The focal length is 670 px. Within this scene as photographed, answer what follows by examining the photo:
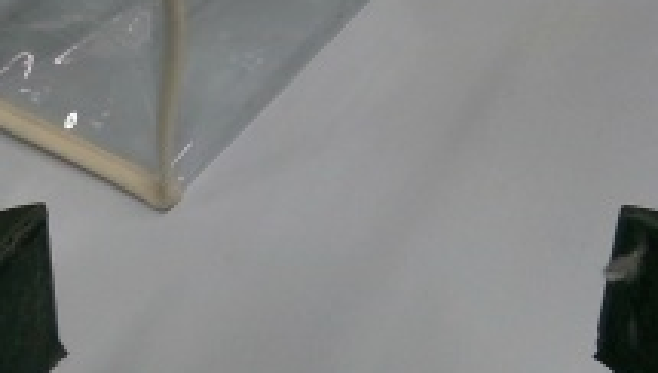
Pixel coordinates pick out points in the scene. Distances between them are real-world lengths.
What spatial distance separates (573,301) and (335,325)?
0.09 meters

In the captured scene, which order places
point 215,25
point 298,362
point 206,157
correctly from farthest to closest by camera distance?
point 215,25 > point 206,157 > point 298,362

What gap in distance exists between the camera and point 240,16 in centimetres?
35.2

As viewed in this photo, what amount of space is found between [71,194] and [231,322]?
0.289 ft

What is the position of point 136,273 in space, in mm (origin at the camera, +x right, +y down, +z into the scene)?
(-71, 32, 237)

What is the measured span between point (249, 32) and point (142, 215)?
0.13 m

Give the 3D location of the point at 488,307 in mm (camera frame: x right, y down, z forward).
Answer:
(56, 43, 242)

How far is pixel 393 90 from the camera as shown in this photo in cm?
32.1

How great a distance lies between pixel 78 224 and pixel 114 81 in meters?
0.09

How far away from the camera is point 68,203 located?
25.6 centimetres

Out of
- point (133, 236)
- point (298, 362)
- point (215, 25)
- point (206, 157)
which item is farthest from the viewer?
point (215, 25)

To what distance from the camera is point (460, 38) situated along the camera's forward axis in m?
0.35

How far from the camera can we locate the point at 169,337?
0.22m

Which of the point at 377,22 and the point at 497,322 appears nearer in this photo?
the point at 497,322

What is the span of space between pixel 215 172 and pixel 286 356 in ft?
0.29

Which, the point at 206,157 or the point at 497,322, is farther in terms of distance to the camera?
the point at 206,157

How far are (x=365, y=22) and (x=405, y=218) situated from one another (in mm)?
136

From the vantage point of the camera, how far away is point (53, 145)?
0.899ft

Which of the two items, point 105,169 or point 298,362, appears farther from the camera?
point 105,169

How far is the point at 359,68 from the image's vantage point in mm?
330

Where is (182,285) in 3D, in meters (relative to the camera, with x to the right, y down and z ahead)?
(-0.053, 0.036, 0.236)

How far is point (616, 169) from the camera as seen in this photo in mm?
297

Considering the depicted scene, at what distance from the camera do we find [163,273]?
0.24 meters
